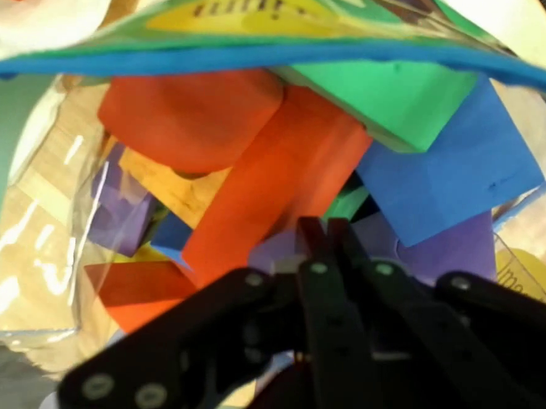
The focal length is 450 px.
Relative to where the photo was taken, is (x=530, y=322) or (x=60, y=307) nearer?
(x=530, y=322)

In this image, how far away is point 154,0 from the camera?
1.094ft

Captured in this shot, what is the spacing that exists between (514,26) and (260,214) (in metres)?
0.284

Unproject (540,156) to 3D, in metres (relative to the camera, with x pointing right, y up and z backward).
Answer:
(0.224, 0.040, -0.396)

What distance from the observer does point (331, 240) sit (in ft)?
0.504

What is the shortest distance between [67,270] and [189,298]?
1.296 ft

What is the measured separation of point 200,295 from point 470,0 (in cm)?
33.3

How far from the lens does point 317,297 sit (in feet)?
0.355

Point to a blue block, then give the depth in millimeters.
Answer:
(449, 162), 211 millimeters

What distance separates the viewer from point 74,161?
15.63 inches

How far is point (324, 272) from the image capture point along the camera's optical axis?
0.125m

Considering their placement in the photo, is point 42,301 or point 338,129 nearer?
point 338,129

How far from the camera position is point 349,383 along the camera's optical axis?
0.253 feet

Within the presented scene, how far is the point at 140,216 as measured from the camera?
29.1 cm

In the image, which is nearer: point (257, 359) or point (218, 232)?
point (257, 359)

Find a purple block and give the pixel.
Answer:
(454,249)

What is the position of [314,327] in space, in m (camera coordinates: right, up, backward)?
(0.008, -0.025, -0.094)

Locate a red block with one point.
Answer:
(275,181)

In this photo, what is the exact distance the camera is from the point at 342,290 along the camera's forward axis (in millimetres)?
116

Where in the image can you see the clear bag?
(244,58)

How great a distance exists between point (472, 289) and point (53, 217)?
1.315 ft
